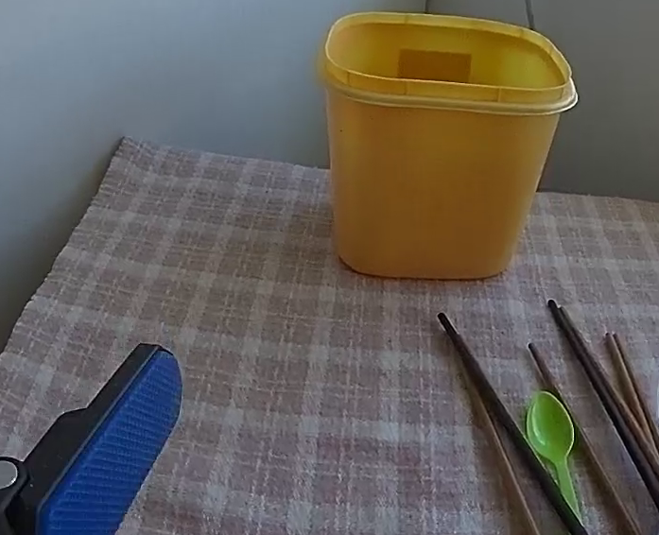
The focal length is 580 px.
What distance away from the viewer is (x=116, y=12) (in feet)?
1.27

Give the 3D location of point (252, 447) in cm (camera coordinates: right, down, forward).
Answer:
(-3.9, 8.8, 27.5)

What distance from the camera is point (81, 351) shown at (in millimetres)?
312

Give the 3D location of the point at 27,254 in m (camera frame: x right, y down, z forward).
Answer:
(-0.252, -0.003, 0.441)

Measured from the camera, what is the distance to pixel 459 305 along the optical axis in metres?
0.35

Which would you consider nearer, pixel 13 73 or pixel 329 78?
pixel 329 78

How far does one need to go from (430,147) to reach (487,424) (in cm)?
14.6

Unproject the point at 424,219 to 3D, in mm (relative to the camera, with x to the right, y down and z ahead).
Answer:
(54, -27, 330)

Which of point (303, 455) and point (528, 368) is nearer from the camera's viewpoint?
point (303, 455)

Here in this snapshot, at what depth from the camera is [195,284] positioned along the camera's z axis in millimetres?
357

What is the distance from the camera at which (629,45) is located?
18.16 inches

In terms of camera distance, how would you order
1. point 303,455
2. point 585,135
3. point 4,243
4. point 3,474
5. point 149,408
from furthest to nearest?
point 585,135, point 4,243, point 303,455, point 149,408, point 3,474

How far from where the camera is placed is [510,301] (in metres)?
0.35

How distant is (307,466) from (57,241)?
309 millimetres

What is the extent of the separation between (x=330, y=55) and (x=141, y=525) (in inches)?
10.26

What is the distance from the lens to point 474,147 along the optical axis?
292 millimetres

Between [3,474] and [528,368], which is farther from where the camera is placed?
[528,368]

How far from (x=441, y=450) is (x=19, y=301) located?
0.37 meters

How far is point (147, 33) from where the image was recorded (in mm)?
414

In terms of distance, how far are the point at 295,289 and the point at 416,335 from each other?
7.9 centimetres

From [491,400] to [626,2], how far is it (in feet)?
1.29

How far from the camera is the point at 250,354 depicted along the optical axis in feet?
1.04

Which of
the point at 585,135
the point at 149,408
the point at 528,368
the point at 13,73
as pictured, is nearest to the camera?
the point at 149,408
